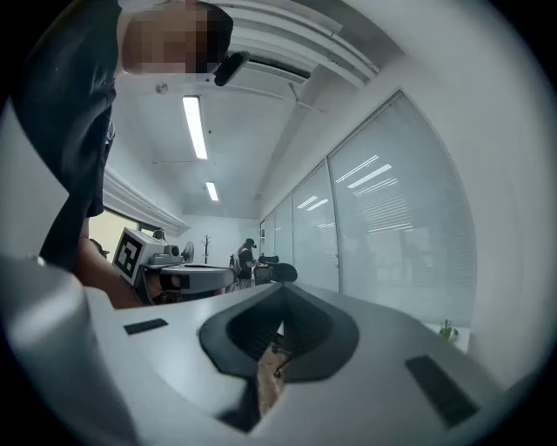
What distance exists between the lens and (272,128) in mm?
2422

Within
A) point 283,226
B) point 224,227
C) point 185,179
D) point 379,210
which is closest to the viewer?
point 379,210

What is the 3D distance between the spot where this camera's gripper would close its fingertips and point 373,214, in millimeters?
1087

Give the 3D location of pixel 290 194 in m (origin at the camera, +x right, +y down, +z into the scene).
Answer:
(0.168, -0.458, 2.660)

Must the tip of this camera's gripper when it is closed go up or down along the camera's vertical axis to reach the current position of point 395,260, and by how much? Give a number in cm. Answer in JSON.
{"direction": "down", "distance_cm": 23.5}

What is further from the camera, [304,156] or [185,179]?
[185,179]

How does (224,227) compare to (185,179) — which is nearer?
(185,179)

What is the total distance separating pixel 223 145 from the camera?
9.090 ft

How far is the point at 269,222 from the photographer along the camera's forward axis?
399.2 centimetres

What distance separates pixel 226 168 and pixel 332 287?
3878 millimetres

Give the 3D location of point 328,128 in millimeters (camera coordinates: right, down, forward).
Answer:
(621, -1184, 1511)

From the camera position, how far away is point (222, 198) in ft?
17.51

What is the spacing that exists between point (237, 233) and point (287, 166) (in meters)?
3.31

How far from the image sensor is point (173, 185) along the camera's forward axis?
3.84 meters

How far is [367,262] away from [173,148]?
4.21 meters

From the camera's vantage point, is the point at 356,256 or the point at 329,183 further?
the point at 329,183

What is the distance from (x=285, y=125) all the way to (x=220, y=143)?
1.54 meters

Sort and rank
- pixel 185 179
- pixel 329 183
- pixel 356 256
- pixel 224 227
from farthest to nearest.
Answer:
pixel 224 227 > pixel 185 179 > pixel 329 183 > pixel 356 256

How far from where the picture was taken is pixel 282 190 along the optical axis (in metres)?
3.08

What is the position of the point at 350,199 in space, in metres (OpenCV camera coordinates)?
(0.647, -0.162, 1.159)

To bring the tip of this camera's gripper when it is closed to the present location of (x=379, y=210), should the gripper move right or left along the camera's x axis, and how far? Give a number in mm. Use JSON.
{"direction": "right", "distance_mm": 747}

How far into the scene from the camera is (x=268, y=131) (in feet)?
8.24

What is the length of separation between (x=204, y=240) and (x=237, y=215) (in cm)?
161.3

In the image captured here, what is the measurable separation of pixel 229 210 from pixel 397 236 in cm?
557.2

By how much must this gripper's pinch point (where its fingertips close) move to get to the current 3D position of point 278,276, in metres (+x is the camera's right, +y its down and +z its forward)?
(-0.027, 0.448, 0.939)

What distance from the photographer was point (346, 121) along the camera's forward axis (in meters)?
1.19

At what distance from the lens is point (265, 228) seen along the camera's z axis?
4.38m
